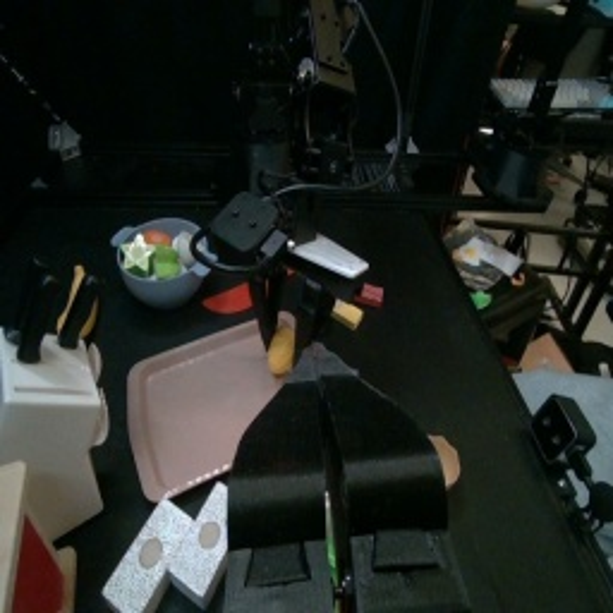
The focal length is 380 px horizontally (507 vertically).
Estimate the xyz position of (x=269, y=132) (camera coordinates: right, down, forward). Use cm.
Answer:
(-3.4, -11.6, 32.8)

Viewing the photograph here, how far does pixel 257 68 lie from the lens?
1.139 ft

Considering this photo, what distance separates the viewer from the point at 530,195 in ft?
2.560

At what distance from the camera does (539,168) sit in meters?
0.761

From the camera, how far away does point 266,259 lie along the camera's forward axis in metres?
0.304

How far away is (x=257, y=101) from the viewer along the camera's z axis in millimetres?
337

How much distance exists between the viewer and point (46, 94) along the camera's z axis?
806 millimetres

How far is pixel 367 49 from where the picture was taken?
876 millimetres

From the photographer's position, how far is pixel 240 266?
30.2 cm

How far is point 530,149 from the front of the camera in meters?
0.749
